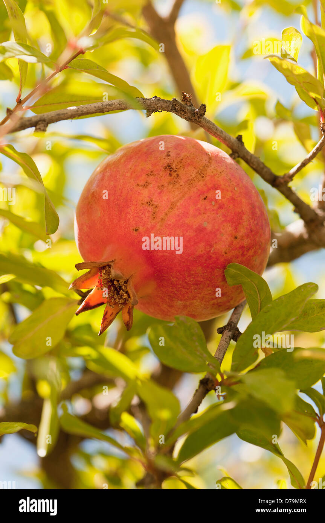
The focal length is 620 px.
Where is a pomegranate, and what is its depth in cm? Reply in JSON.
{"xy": [168, 230], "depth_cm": 27.5}
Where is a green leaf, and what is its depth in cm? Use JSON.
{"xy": [49, 413], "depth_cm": 34.9}
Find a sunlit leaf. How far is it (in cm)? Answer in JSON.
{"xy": [270, 323], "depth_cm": 25.2}
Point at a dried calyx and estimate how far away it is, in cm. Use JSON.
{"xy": [106, 292], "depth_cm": 30.5}
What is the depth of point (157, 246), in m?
0.280
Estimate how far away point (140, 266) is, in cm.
29.1
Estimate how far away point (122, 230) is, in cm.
28.5
